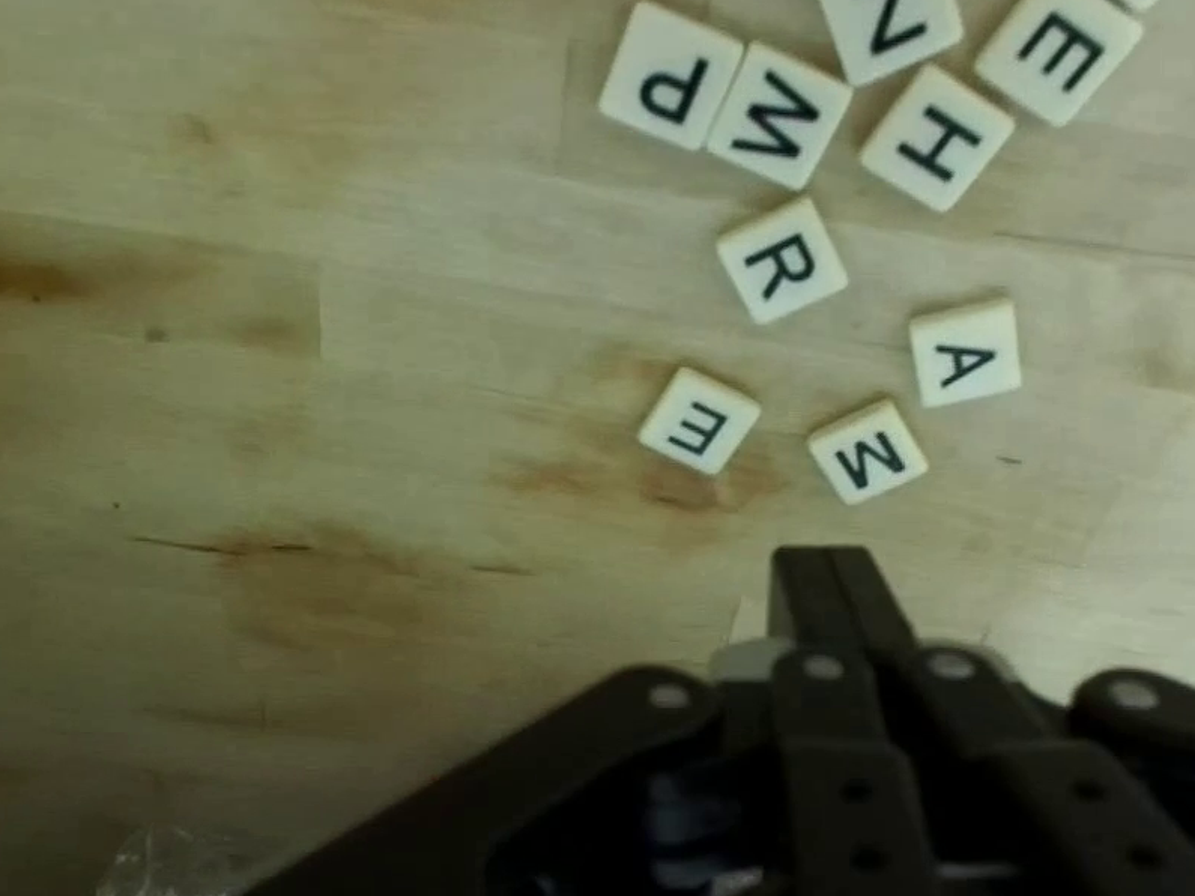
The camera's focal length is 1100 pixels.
**How wide is the tile at (940, 137), so I know how far to open the claw? (Unit: millimeters)**
19

**distance from camera to the tile at (940, 137)? (Unit: millimeters)**
182

